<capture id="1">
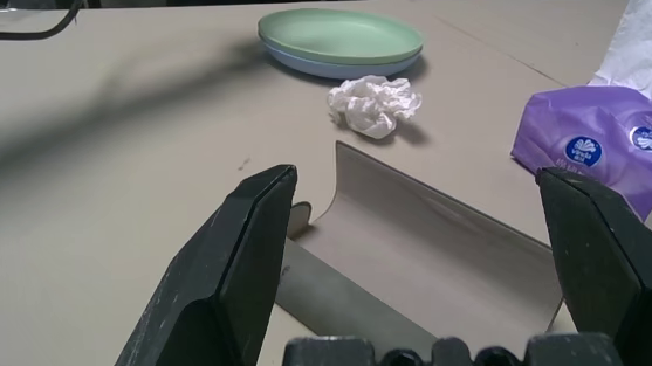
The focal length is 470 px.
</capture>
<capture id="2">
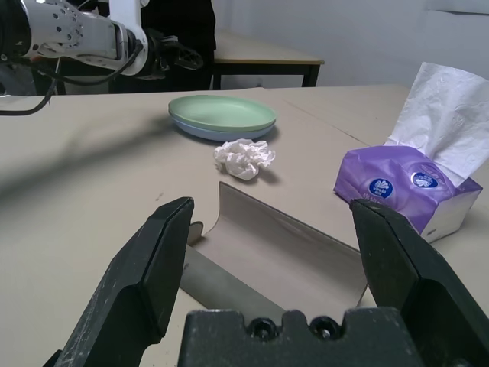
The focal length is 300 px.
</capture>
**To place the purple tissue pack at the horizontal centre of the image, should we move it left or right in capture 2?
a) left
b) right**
a)

